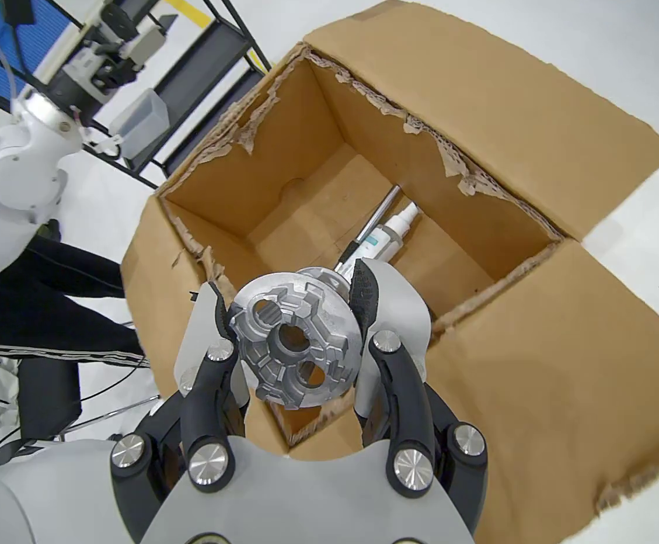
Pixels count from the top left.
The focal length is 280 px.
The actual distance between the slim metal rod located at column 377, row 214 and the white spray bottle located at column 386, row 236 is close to 5cm.
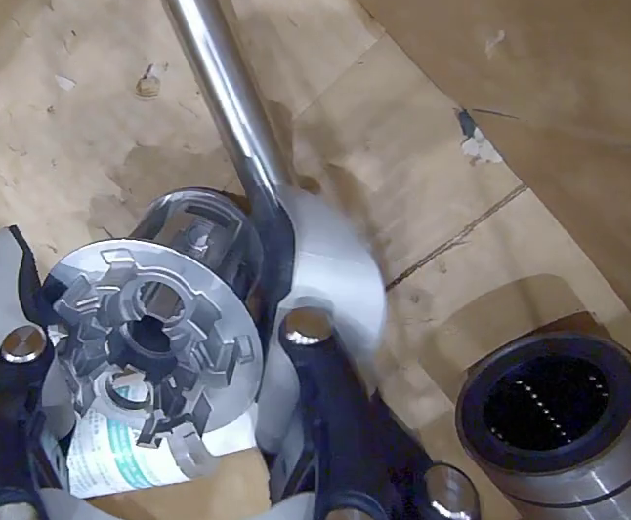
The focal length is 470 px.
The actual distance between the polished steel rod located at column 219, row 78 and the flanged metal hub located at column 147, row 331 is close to 7cm.
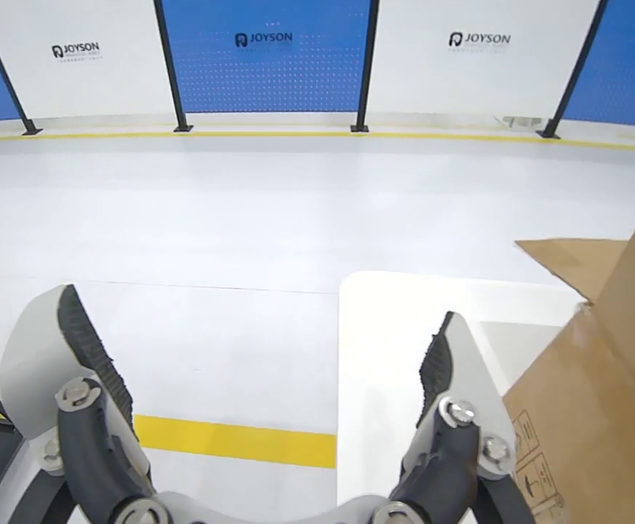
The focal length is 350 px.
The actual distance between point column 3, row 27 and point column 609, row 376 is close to 391cm.
